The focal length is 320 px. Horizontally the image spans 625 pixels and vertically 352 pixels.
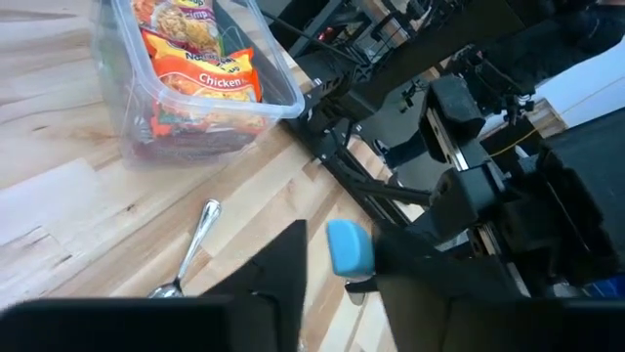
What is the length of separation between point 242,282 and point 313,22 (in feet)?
6.380

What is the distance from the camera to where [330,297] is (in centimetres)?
45.7

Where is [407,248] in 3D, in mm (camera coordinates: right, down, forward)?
(24, 18, 81)

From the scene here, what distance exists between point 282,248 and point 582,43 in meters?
1.991

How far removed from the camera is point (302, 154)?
0.585 m

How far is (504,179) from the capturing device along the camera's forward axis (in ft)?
0.519

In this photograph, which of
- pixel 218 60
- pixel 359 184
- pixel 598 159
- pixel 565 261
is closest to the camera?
pixel 598 159

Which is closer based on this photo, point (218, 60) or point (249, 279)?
point (249, 279)

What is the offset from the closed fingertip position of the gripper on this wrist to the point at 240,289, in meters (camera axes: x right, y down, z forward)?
(-0.024, 0.002, -0.049)

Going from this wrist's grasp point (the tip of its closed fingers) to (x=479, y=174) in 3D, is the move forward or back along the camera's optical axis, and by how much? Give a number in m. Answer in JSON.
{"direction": "forward", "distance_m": 0.050}

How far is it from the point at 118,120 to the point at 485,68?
6.050ft

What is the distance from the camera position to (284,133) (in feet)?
1.905

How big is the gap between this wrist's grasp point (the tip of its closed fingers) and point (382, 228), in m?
0.017

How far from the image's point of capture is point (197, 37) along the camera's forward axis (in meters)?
0.378

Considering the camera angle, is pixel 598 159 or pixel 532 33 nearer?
pixel 598 159

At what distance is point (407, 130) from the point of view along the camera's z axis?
3.238m

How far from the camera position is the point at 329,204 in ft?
1.843

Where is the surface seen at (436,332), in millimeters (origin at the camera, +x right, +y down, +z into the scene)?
(25, 31, 64)

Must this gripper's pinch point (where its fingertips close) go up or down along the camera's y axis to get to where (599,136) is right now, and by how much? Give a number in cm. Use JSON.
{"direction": "up", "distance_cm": 3.5}

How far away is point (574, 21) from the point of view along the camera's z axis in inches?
56.29

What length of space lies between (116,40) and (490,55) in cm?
183.6

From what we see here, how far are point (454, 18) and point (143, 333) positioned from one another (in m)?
0.432

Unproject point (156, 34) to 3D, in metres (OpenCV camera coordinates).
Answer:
(-0.173, -0.158, 0.343)

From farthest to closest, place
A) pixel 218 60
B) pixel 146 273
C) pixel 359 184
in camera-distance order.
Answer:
pixel 359 184
pixel 218 60
pixel 146 273

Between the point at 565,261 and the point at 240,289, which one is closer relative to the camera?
the point at 240,289

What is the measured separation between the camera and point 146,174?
37.2cm

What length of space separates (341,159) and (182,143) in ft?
1.090
